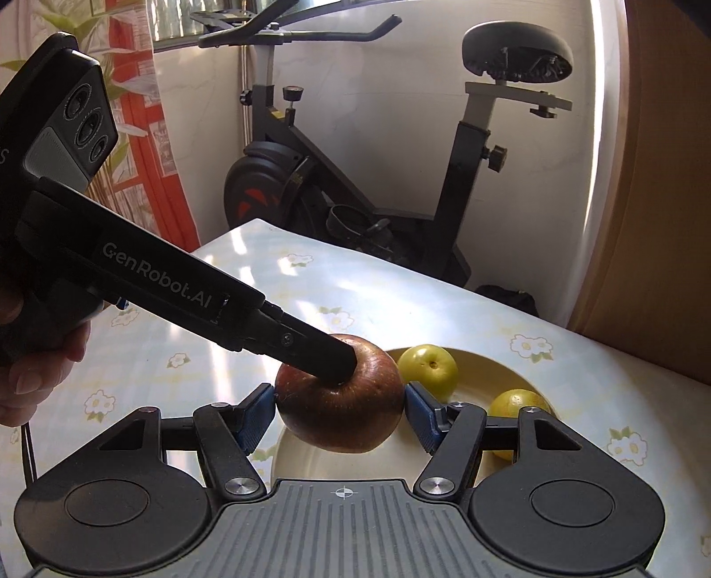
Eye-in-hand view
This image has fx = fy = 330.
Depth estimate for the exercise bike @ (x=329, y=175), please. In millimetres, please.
Roughly 801 millimetres.

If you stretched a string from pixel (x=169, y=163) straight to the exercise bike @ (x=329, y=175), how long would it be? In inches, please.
Roughly 16.4 inches.

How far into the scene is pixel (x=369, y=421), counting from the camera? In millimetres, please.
Roughly 121 millimetres.

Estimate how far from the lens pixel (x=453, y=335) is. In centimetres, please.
Roughly 30.5 centimetres.

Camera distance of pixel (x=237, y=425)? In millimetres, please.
Roughly 94 millimetres.

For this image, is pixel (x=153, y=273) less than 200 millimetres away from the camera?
Yes.

